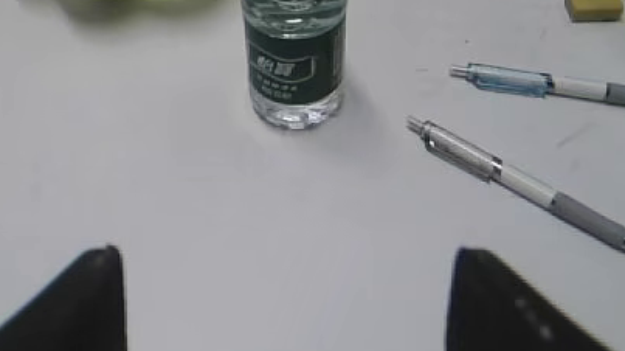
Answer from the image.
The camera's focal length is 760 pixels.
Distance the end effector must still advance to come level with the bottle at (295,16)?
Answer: 27.9 cm
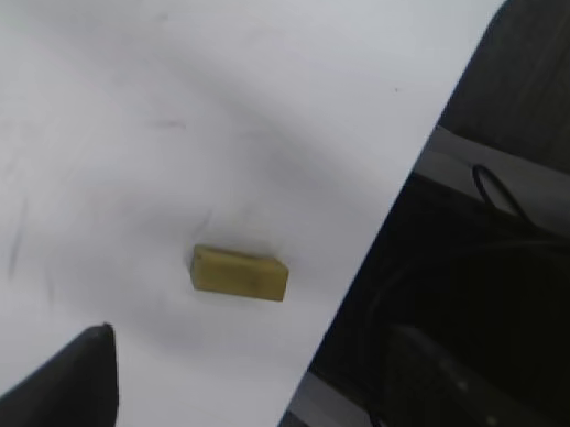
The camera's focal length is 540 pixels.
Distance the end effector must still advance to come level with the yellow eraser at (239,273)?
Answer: 6.7 cm
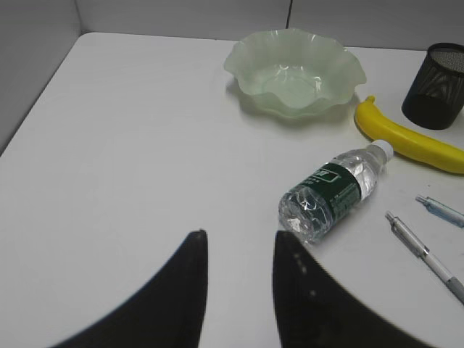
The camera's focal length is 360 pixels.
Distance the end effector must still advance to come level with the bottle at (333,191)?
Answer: 24.1 cm
